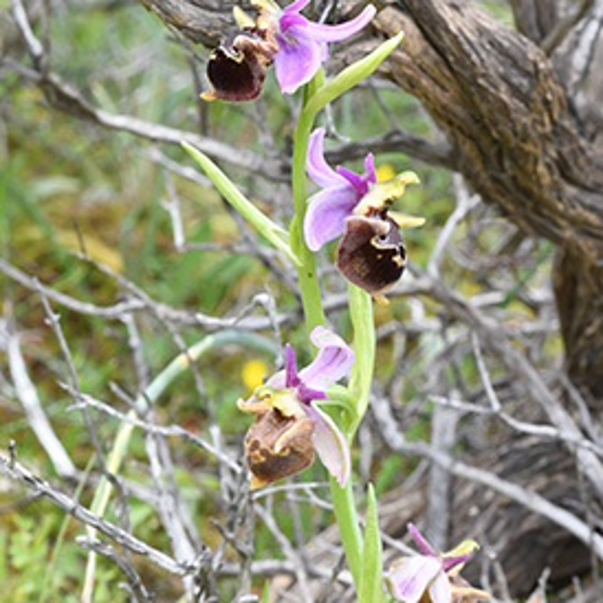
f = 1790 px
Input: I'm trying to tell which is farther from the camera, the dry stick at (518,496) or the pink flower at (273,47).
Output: the dry stick
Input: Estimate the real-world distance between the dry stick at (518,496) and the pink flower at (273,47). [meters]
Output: 0.273 meters
